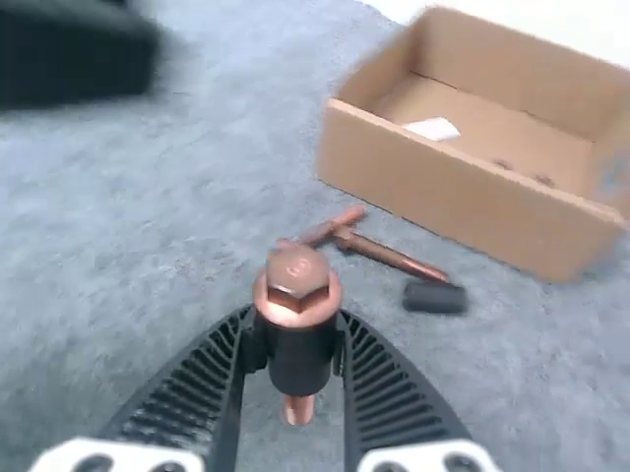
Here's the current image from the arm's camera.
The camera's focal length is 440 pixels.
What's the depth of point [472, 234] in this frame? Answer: 0.297m
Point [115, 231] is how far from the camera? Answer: 0.285m
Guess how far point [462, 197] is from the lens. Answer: 0.279m
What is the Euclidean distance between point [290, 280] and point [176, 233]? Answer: 0.205m
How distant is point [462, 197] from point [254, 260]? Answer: 0.137m
